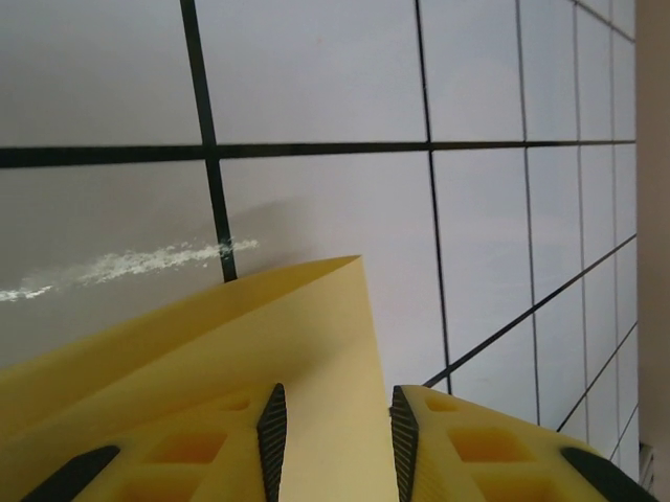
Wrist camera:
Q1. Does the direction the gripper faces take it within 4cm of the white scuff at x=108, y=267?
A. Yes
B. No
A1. B

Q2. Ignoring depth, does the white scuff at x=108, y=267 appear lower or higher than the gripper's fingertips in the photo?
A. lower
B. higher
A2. B

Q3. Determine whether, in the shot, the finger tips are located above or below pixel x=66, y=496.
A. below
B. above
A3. B

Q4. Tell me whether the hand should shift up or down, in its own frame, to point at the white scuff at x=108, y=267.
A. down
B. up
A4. B

